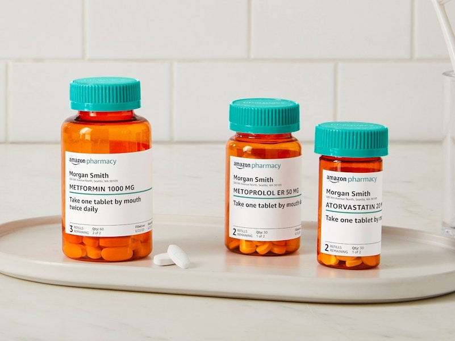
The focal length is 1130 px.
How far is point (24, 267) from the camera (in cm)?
65.2
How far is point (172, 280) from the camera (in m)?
0.631
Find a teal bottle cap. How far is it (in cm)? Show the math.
Position in the image: (351, 140)
Endpoints: (314, 138), (388, 141)
Span in the image = sqrt((388 - 314)^2 + (141 - 138)^2) = 74 px
Physical span: about 4.1 cm
Distance = focal length * physical span / span in the image = 1130 * 4.1 / 74 = 62.6 cm
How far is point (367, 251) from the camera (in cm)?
64.2
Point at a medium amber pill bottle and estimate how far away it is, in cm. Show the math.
Position in the image: (105, 173)
Endpoints: (104, 77), (107, 261)
Span in the image = sqrt((107 - 104)^2 + (261 - 77)^2) = 184 px
Physical span: about 10.6 cm
Distance = focal length * physical span / span in the image = 1130 * 10.6 / 184 = 65.1 cm
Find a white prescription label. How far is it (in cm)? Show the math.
Position in the image: (108, 194)
Endpoints: (66, 200), (151, 186)
Span in the image = sqrt((151 - 66)^2 + (200 - 186)^2) = 86 px
Physical span: about 5.0 cm
Distance = focal length * physical span / span in the image = 1130 * 5.0 / 86 = 65.7 cm
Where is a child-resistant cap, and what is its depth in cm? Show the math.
Position in the image: (105, 94)
Endpoints: (69, 94), (140, 93)
Span in the image = sqrt((140 - 69)^2 + (94 - 93)^2) = 71 px
Physical span: about 4.1 cm
Distance = focal length * physical span / span in the image = 1130 * 4.1 / 71 = 65.3 cm
